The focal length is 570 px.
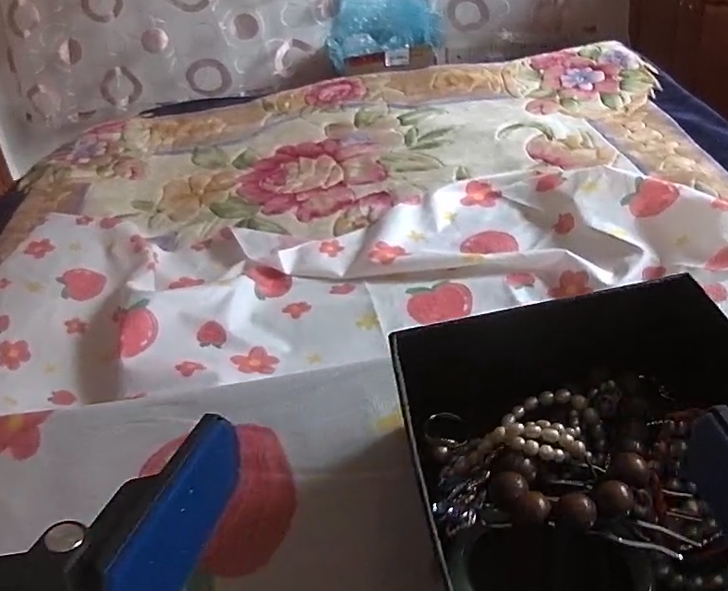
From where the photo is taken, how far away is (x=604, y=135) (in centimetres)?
99.2

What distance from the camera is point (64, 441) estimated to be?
0.26 metres

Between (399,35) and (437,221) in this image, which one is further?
(399,35)

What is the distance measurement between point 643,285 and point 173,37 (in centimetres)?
192.6

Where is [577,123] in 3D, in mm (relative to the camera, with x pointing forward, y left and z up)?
(1033, -418, 342)

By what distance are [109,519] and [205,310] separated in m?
0.61

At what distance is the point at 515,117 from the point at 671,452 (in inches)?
39.38

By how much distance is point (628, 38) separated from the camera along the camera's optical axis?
189.9 cm

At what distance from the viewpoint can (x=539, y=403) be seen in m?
0.22

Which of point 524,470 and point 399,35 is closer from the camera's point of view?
point 524,470

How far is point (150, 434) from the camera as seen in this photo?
0.26 m

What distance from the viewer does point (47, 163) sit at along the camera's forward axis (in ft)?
3.59

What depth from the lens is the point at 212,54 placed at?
5.905 feet

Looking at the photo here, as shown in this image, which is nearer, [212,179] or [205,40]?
[212,179]

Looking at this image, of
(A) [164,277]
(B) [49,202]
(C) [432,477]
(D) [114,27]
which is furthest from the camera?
(D) [114,27]

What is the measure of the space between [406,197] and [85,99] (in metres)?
1.53

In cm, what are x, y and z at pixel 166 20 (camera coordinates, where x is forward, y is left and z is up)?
(169.6, 70.8, 90.4)

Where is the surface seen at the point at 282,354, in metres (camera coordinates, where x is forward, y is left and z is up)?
(0.636, 0.093, -0.066)

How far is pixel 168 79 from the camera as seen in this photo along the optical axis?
1.83 m

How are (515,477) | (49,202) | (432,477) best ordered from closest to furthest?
(515,477) < (432,477) < (49,202)

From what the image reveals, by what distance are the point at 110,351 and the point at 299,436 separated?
0.51 meters

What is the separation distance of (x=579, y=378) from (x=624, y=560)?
0.08m

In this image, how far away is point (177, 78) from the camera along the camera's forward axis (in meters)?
1.83
